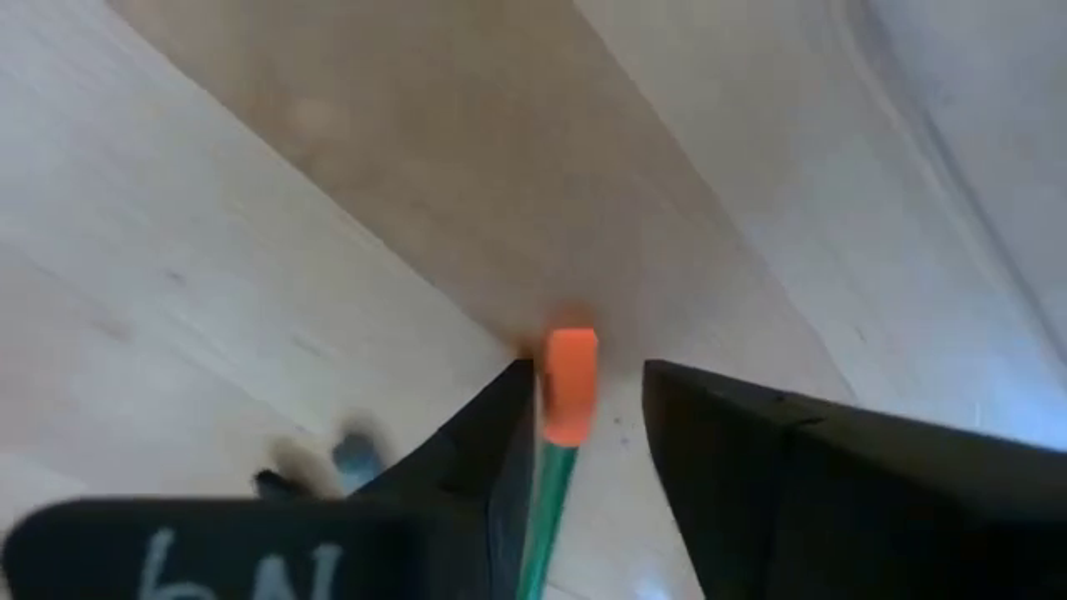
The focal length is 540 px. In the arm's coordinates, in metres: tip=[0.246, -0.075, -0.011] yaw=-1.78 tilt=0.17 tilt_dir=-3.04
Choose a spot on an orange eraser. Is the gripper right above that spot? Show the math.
Orange eraser: pixel (572, 342)
Where the gripper would land: (583, 388)
Gap right in the image ≈ -0.003 m
Gap up in the image ≈ 0.009 m
Image right, in the arm's axes = (cos(yaw), sin(yaw)) = (cos(-1.78), sin(-1.78)) = (-0.208, -0.978)
Image up, in the arm's axes = (-sin(yaw), cos(yaw)) = (0.978, -0.208)
Move = gap right × image right + gap up × image up = -0.003 × (-0.208, -0.978) + 0.009 × (0.978, -0.208) = (0.009, 0.001) m
New position = tip + move = (0.246, -0.075) + (0.009, 0.001) = (0.255, -0.074) m
Distance to move = √(0.009² + 0.001²) = 0.009 m
Lined up (within 0.02 m)? 0.009 < 0.02, so yes
